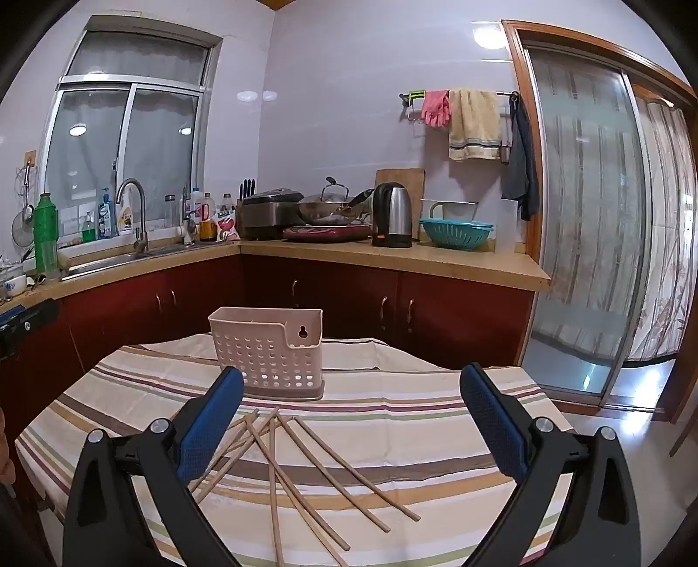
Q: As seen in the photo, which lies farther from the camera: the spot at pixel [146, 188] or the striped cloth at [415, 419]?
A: the spot at pixel [146, 188]
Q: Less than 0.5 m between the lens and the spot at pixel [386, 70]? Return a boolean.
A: false
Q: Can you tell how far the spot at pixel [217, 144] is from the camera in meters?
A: 1.366 m
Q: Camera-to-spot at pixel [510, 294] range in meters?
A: 0.590 m
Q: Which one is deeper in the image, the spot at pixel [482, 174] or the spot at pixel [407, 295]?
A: the spot at pixel [482, 174]
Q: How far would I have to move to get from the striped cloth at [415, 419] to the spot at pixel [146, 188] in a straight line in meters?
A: 1.760 m
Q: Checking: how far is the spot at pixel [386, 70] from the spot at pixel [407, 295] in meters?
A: 1.264 m
